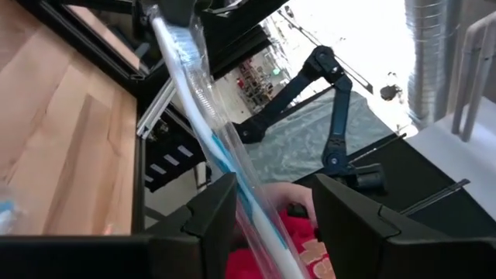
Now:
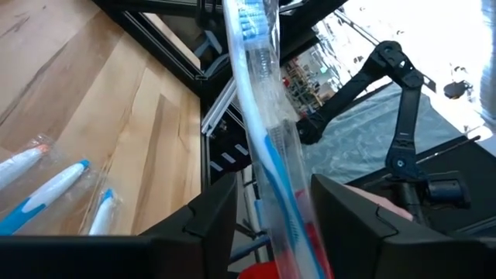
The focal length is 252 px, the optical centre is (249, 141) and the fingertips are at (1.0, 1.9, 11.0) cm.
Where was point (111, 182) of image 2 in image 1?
[11, 193]
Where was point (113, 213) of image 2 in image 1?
[12, 227]
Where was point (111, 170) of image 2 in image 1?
[13, 179]
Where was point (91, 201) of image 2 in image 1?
out of view
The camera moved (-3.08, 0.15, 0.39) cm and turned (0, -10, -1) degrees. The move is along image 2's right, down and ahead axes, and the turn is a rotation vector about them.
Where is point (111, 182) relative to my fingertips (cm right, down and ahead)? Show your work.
In image 1: (11, 193)
Lens distortion: small
Without the rotation = (11, 193) rotated by (0, 10, 1) degrees = (82, 183)
Disparity in x = 82 - 111 = -29 px
Pixels from centre = 82 - 249 = -167 px
Depth = (focal length × move right - pixels from centre × move ahead) / disparity = (252 × (-3.08) - (-167) × 0.39) / (-29) = (-776.16 - (-65.13)) / (-29) = -711.03 / (-29) = 24.5 cm
Right of the camera ≈ -13.6 cm
Down from the camera ≈ 4.0 cm
Offset = (right, down, depth) - fingertips = (-13.6, 4.0, 24.5) - (1.0, 1.9, 11.0) = (-14.6, 2.1, 13.5) cm
Between the fingers? no
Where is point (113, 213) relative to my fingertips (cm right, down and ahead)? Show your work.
In image 1: (12, 227)
Lens distortion: small
Without the rotation = (12, 227) rotated by (0, 10, 1) degrees = (83, 213)
Disparity in x = 83 - 113 = -30 px
Pixels from centre = 83 - 249 = -166 px
Depth = (focal length × move right - pixels from centre × move ahead) / disparity = (252 × (-3.08) - (-166) × 0.39) / (-30) = (-776.16 - (-64.74)) / (-30) = -711.42 / (-30) = 23.7 cm
Right of the camera ≈ -13.0 cm
Down from the camera ≈ 6.8 cm
Offset = (right, down, depth) - fingertips = (-13.0, 6.8, 23.7) - (1.0, 1.9, 11.0) = (-14.0, 4.9, 12.7) cm
Between the fingers? no
